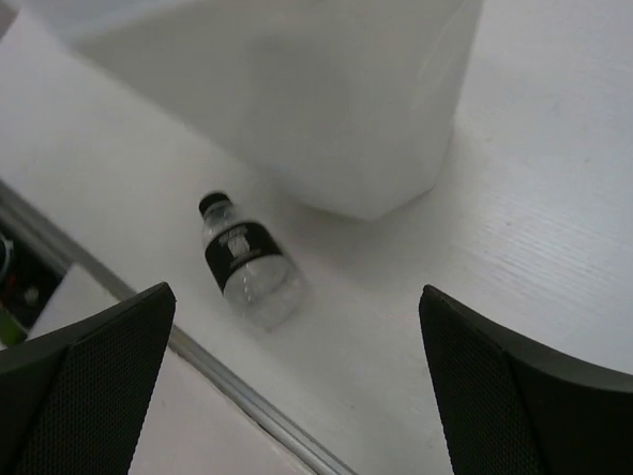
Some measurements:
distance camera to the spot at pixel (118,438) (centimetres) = 10.8
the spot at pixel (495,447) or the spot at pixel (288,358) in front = spot at pixel (495,447)
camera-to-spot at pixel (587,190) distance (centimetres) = 32.5
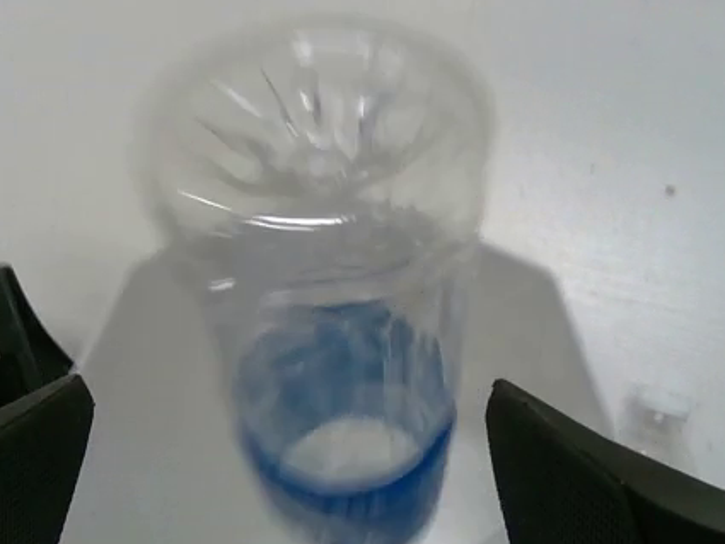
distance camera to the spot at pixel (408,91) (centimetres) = 55.7
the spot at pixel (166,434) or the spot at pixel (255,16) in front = spot at pixel (166,434)
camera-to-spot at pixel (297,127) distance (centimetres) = 57.5
